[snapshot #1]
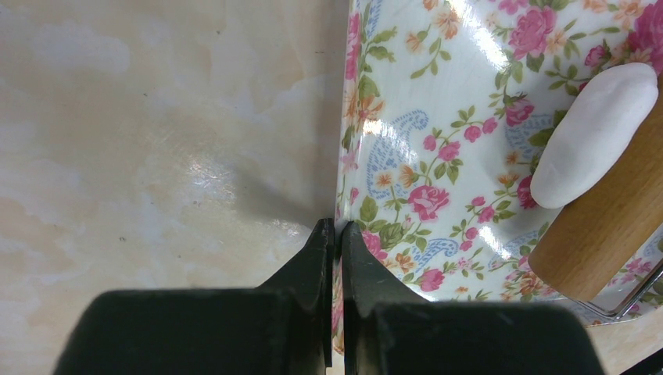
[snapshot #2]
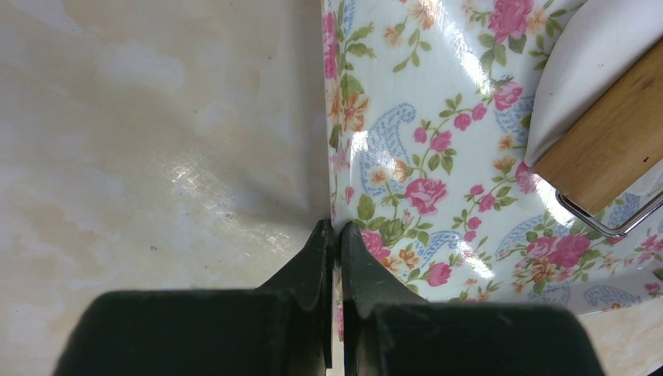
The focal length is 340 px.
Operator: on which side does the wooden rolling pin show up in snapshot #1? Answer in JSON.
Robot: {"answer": "right"}
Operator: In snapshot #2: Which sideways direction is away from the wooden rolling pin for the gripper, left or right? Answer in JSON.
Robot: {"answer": "left"}
